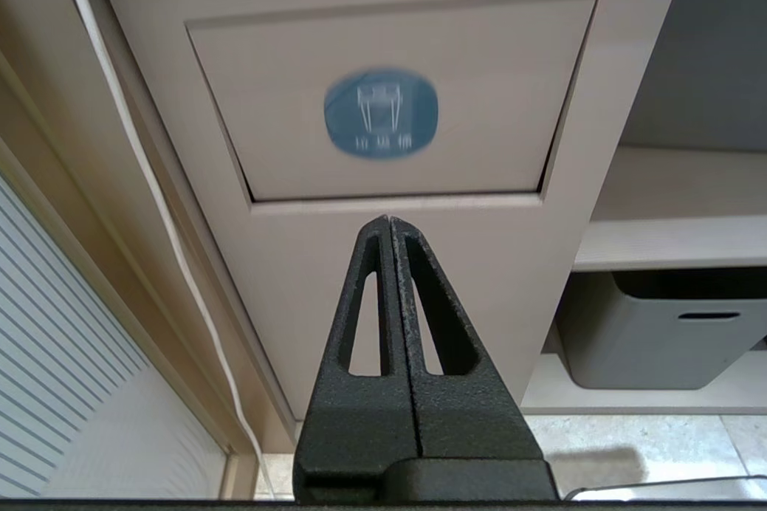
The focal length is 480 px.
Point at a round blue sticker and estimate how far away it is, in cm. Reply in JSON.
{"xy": [382, 103], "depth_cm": 42.1}
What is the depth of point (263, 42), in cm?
38.4
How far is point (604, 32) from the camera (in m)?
0.35
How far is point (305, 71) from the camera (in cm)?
40.2
